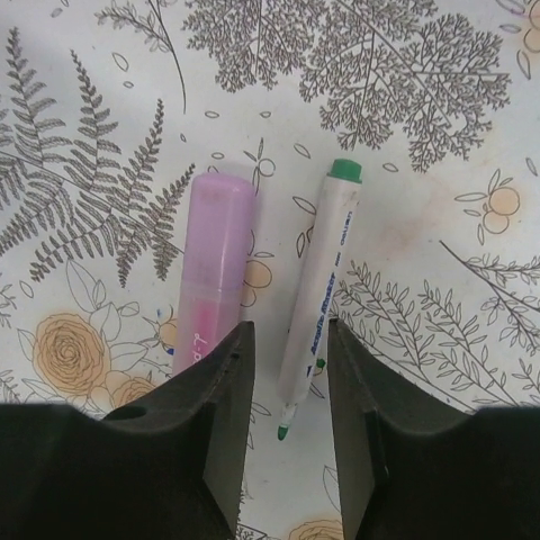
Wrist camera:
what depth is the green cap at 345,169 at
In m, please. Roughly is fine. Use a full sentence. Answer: The green cap at 345,169 has a depth from the camera of 0.16 metres.
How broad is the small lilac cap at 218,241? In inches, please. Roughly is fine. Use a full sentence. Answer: To fit around the small lilac cap at 218,241, the fingers should spread 1 inch.
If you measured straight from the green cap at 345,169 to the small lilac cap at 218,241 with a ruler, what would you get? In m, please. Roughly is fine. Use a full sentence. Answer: The real-world distance between the green cap at 345,169 and the small lilac cap at 218,241 is approximately 0.05 metres.
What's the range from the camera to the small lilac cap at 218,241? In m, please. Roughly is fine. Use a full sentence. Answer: The distance from the camera to the small lilac cap at 218,241 is 0.16 metres.
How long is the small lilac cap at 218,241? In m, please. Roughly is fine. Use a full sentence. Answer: Along its longest axis, the small lilac cap at 218,241 measures 0.04 metres.
